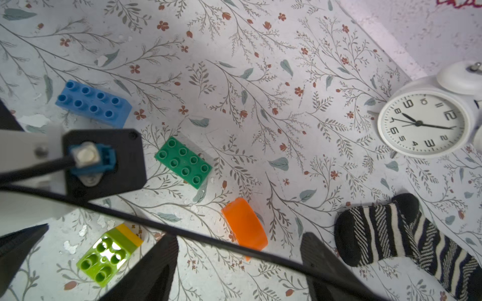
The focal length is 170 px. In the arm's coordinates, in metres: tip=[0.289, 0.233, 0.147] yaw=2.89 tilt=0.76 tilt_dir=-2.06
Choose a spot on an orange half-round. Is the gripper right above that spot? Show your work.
Orange half-round: at (243, 224)
Spot straight below the gripper: (216, 217)
Error right in the picture ≈ 0.027 m
Error up in the picture ≈ -0.004 m
Picture right, in the arm's axes = (cos(yaw), sin(yaw)) = (cos(2.89), sin(2.89)) = (-0.969, 0.249)
Picture up, in the arm's axes = (-sin(yaw), cos(yaw)) = (-0.249, -0.969)
Move = error right × picture right + error up × picture up = 0.027 × (-0.969, 0.249) + (-0.004) × (-0.249, -0.969) = (-0.025, 0.011) m
New position = tip + move = (0.289, 0.233) + (-0.025, 0.011) = (0.264, 0.244) m
Length of the move = √((-0.025)² + 0.011²) = 0.027 m
Lined up (within 0.02 m)? 0.027 ≥ 0.02, so no
